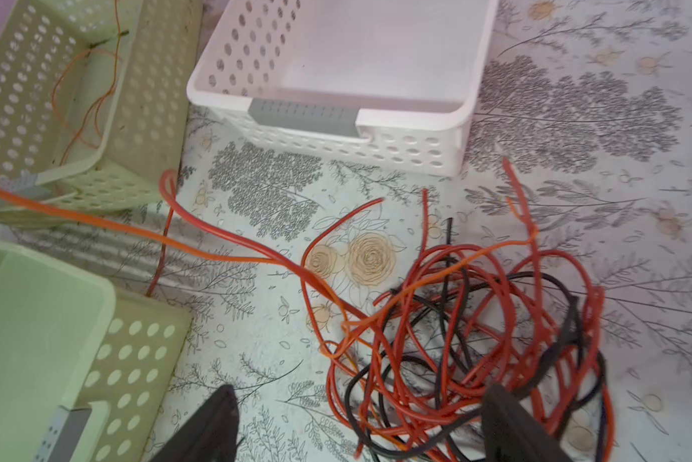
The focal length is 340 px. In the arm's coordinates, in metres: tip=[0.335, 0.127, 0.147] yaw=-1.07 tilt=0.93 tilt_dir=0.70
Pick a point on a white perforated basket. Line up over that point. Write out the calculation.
White perforated basket: at (331, 119)
Where the gripper would land: (407, 393)
Offset right in the image ≈ -0.027 m
Offset up in the image ≈ 0.142 m
Image right, in the arm's axes = (cos(yaw), sin(yaw)) = (cos(-1.07), sin(-1.07)) = (0.480, -0.877)
Image up, in the arm's axes = (-sin(yaw), cos(yaw)) = (0.877, 0.480)
Move = offset right * image right + offset up * image up = -0.027 * (0.480, -0.877) + 0.142 * (0.877, 0.480) = (0.112, 0.092) m
New position = tip + move = (0.335, 0.127) + (0.112, 0.092) = (0.447, 0.219) m
Distance to move = sqrt(0.112^2 + 0.092^2) = 0.145 m
Lined up before moving (within 0.02 m)? 0.145 >= 0.02, so no
